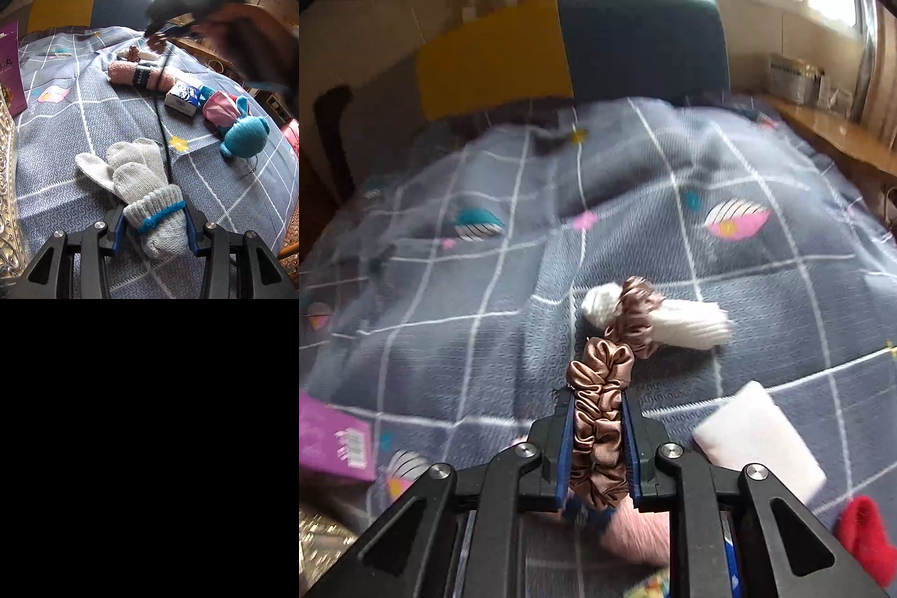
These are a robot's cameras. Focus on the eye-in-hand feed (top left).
The distance from the camera to the grey patterned bedspread at (66,147) is 13.3 centimetres.
The range from the camera to the pink dress at (221,109) is 19.8 centimetres.
The depth at the rolled pink towel at (139,76) is 22.4 centimetres.
The picture puts the tissue pack at (182,98) at a depth of 20.9 centimetres.
